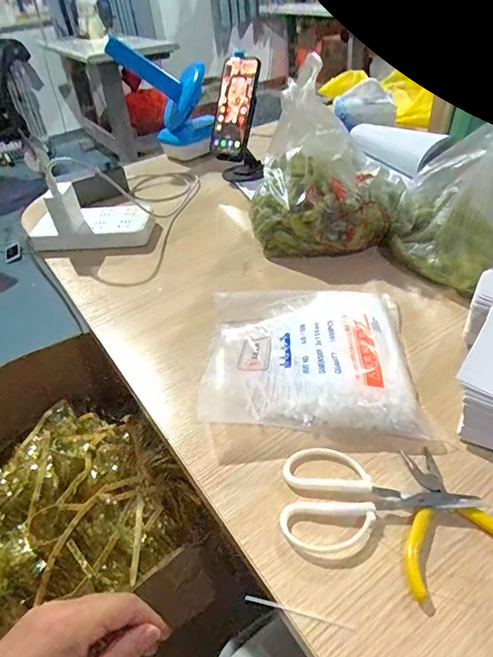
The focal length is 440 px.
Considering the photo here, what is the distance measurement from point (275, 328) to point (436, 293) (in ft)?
0.729

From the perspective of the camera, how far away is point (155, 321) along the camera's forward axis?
0.544 metres

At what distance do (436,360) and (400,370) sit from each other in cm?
5.9

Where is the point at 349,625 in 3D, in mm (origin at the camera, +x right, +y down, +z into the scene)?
(67, 194, 285)

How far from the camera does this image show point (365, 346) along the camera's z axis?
433 millimetres

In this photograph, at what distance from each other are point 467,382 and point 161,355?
0.308 meters

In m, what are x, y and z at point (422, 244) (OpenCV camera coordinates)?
(0.220, -0.105, 0.545)

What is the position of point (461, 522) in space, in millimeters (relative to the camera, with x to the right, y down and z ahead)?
(161, 145, 326)

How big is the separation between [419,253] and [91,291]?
17.27 inches

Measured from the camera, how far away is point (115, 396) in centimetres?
104.8

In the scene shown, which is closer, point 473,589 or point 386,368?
point 473,589

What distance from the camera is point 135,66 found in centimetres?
89.2

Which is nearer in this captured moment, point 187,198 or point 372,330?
point 372,330

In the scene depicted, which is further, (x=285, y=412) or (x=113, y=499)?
(x=113, y=499)

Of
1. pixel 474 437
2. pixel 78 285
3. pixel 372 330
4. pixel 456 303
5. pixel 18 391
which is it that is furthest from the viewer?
pixel 18 391

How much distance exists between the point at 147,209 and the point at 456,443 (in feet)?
1.913

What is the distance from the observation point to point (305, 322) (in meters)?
0.473

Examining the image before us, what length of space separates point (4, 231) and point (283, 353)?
239.0 cm

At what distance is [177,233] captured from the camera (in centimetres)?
70.9

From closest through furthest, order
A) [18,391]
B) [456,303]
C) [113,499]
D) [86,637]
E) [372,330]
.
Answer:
[86,637], [372,330], [456,303], [113,499], [18,391]

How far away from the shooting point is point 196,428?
0.415 m

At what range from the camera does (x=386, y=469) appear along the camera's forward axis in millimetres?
364

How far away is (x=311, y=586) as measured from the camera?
304mm
